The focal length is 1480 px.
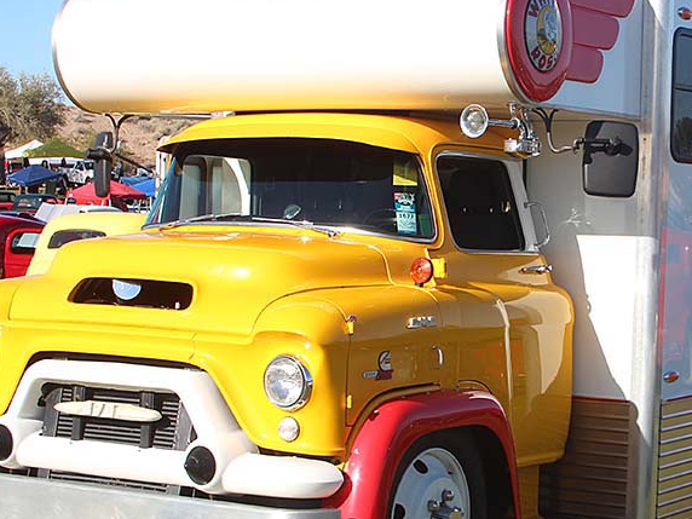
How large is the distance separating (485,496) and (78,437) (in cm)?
193

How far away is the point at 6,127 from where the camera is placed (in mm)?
73559

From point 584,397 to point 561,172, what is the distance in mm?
1241

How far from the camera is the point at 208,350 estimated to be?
6416mm

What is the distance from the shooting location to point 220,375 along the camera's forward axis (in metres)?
6.39

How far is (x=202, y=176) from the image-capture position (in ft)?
26.1

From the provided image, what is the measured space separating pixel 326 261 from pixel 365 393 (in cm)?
68

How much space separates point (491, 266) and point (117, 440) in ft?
6.83

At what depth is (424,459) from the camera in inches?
265

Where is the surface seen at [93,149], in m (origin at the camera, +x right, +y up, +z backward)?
(-1.51, 0.66, -9.12)

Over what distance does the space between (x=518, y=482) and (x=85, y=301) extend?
2.30 metres

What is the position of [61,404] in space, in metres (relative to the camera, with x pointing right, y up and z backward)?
(-1.28, -0.66, -6.83)

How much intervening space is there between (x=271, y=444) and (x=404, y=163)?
175cm

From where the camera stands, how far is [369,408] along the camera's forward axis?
6.40 m

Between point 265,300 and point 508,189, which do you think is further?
point 508,189

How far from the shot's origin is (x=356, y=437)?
6.31m

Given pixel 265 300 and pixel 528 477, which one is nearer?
pixel 265 300

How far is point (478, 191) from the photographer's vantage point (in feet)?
25.2

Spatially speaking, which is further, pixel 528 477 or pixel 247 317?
pixel 528 477

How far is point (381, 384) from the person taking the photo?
21.2 ft

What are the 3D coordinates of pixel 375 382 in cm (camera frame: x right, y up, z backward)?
(13, -54, -643)
